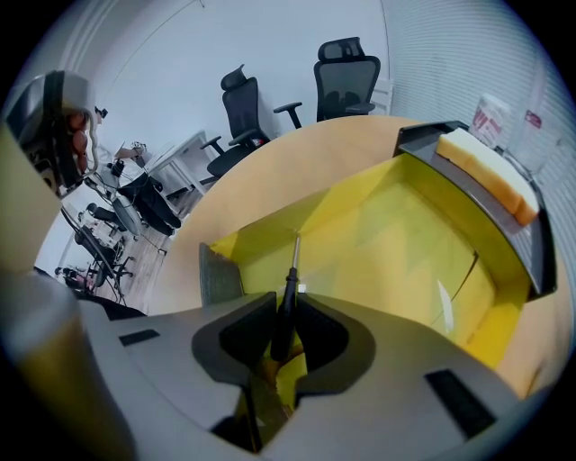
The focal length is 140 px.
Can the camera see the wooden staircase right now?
no

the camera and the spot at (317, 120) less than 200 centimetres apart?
yes

